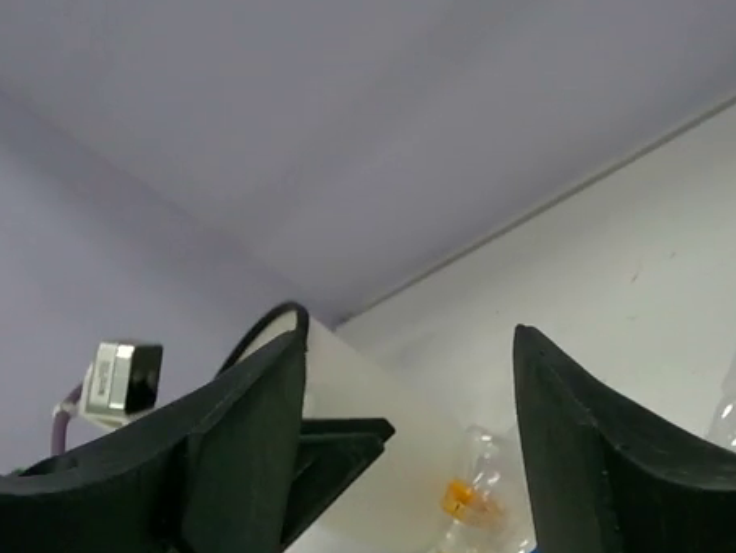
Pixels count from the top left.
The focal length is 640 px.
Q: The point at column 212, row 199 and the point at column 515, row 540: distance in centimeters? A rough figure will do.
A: around 76 centimetres
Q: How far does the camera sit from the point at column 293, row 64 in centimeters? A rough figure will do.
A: around 86 centimetres
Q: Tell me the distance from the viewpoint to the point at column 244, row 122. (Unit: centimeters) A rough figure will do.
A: around 96 centimetres
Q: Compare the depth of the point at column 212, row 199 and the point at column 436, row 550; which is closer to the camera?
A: the point at column 436, row 550
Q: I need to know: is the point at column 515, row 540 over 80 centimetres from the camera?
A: nope
